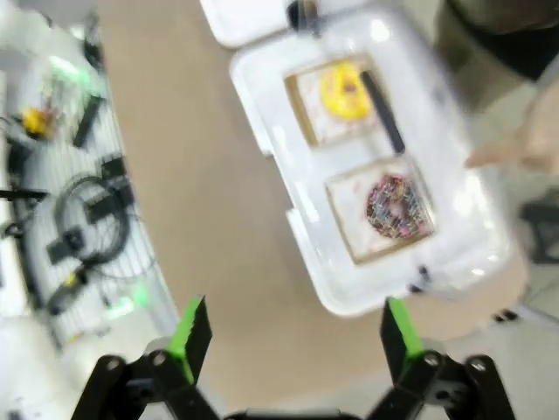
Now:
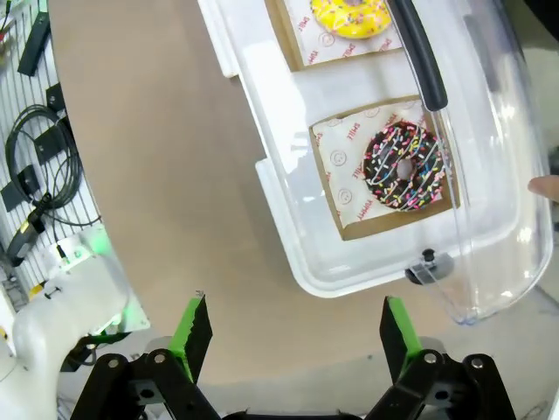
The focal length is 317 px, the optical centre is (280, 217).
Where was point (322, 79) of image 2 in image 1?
[331, 150]
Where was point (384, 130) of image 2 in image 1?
[379, 184]
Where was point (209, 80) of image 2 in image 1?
[249, 155]
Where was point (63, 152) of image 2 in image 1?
[111, 215]
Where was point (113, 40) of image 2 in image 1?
[169, 121]
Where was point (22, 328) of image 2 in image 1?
[75, 356]
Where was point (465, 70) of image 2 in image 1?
[435, 131]
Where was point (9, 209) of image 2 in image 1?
[53, 263]
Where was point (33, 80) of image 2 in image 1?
[81, 152]
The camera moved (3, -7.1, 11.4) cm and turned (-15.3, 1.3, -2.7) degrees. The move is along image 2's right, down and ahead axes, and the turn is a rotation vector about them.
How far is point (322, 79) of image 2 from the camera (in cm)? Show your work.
In image 1: (331, 150)
Lens distortion: too large to triangulate
Depth by eye ≈ 32.7 cm
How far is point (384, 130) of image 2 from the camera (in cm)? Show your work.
In image 1: (379, 184)
Lens distortion: too large to triangulate
Depth by eye ≈ 31.3 cm
